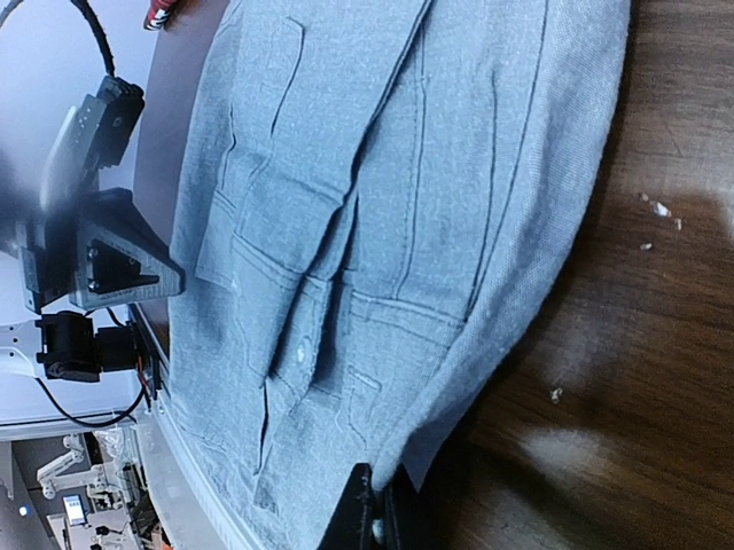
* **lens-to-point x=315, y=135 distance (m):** 0.133
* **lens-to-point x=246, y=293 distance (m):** 0.152
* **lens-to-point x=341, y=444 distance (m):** 0.131
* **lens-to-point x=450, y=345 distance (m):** 0.096
